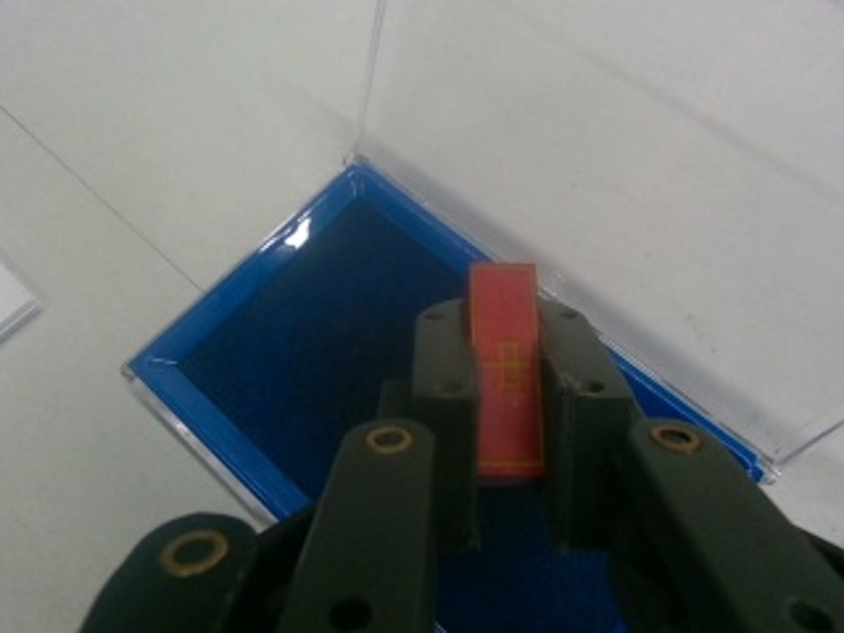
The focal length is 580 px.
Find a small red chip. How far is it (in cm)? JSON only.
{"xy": [502, 283], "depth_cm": 9.6}
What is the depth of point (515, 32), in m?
0.208
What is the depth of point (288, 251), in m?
0.154
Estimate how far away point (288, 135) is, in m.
0.189
